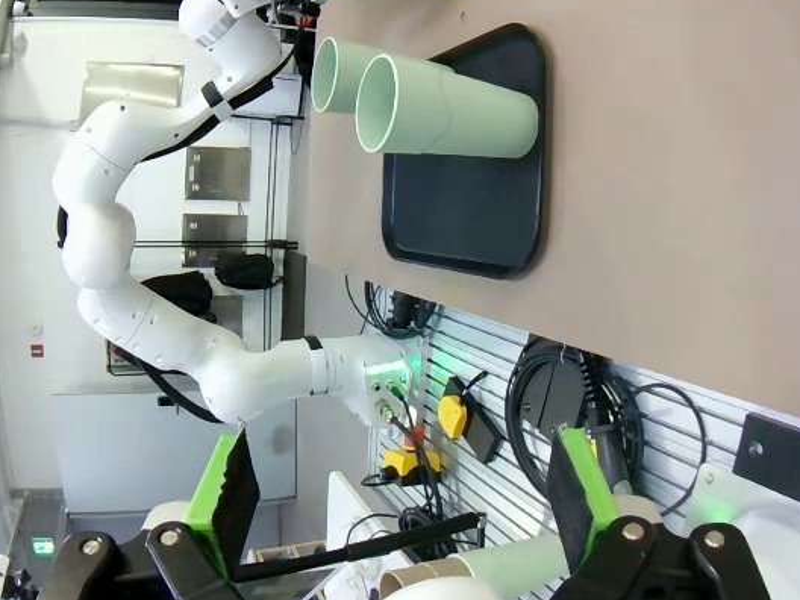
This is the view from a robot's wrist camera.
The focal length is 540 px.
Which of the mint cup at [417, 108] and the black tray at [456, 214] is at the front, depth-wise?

The mint cup.

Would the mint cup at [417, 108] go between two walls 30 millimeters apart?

No.

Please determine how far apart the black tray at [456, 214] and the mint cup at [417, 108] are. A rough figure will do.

22 centimeters.

